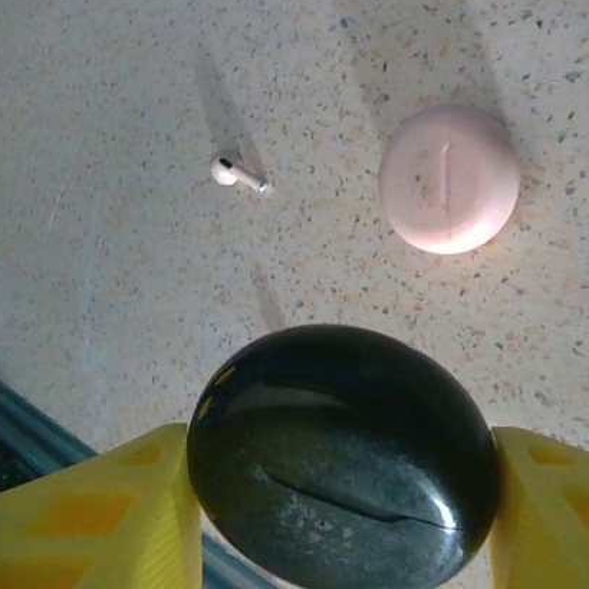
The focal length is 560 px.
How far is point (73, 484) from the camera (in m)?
0.072
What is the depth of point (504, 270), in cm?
18.8
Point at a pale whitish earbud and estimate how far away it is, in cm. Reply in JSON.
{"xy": [239, 174], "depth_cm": 25.7}
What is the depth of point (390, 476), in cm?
7.4
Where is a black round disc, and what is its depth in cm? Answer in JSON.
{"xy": [344, 451], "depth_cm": 7.5}
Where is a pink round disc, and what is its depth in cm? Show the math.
Location: (450, 177)
Endpoints: (449, 105), (449, 253)
Span in the image = 253 - 105 = 148 px
Real span ≈ 4.8 cm
Distance = focal length × real span / span in the image = 560 × 4.8 / 148 = 18.2 cm
